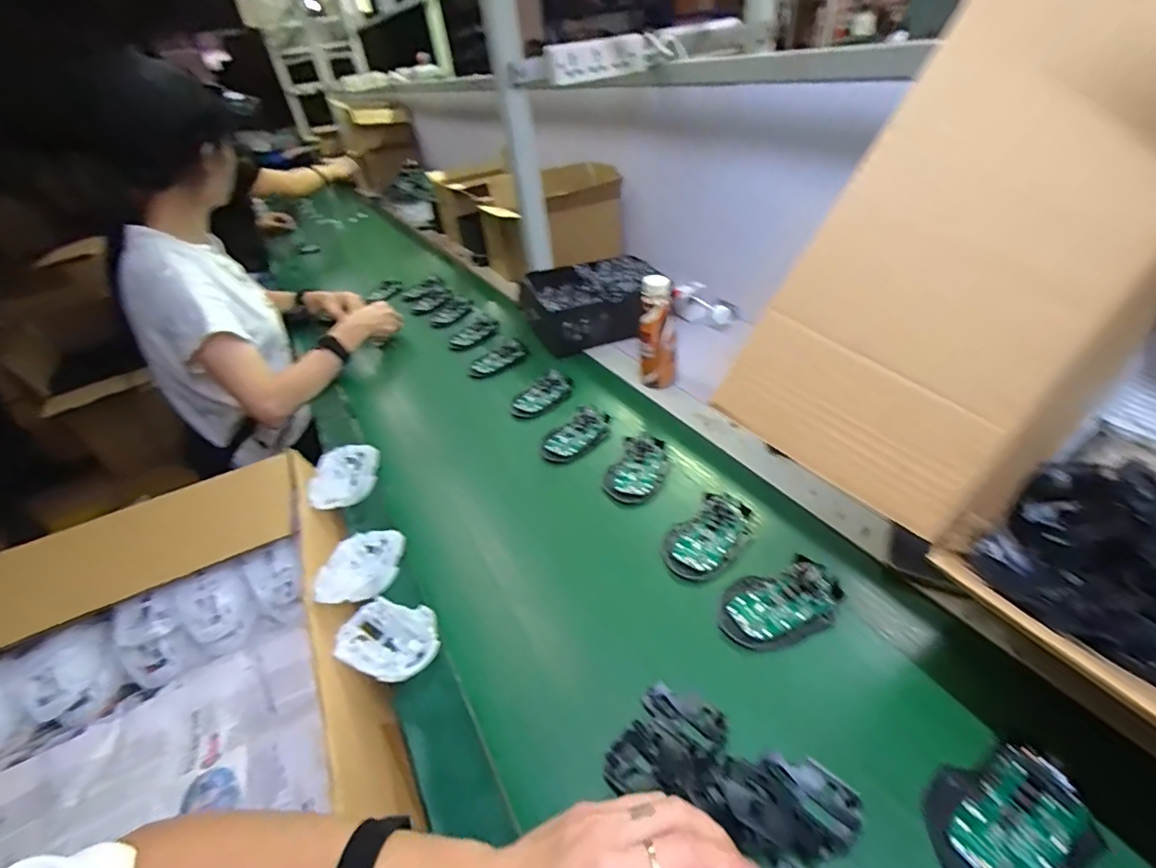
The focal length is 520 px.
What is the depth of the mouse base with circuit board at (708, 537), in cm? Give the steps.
Endpoints: (744, 501), (674, 575)
Actual size ≈ 10.7 cm
Size in the image = √((744 - 674)² + (575 - 501)²) = 102 px
Distance = focal length · actual size / size in the image = 520 · 10.7 / 102 = 54.5 cm
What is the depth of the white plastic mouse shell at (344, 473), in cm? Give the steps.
Endpoints: (309, 480), (377, 480)
Actual size ≈ 8.9 cm
Size in the image = 377 - 309 = 68 px
Distance = focal length · actual size / size in the image = 520 · 8.9 / 68 = 68.1 cm
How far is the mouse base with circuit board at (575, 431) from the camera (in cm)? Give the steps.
Endpoints: (547, 462), (606, 413)
Actual size ≈ 10.6 cm
Size in the image = √((606 - 547)² + (462 - 413)²) = 77 px
Distance = focal length · actual size / size in the image = 520 · 10.6 / 77 = 71.6 cm
